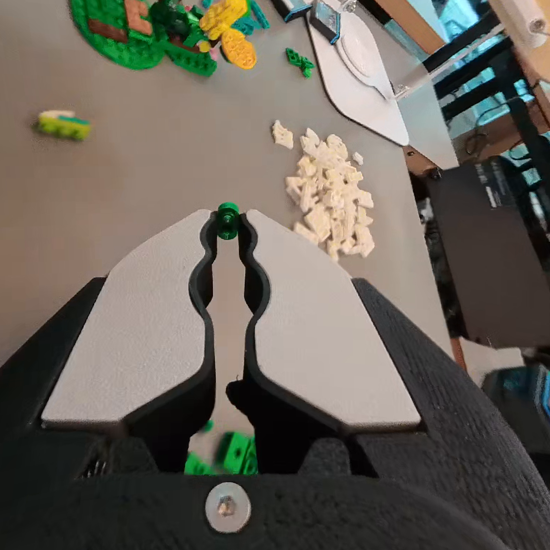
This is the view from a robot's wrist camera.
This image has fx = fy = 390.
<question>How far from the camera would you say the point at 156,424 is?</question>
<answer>68 millimeters</answer>
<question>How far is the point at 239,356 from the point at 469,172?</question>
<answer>483 millimeters</answer>
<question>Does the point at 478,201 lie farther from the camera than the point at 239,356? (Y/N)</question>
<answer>Y</answer>
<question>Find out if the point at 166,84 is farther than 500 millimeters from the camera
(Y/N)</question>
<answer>N</answer>
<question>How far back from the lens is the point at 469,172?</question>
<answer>563 millimeters</answer>
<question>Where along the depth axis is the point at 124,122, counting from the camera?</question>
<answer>216 millimeters</answer>
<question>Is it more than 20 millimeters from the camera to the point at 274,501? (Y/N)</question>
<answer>Y</answer>
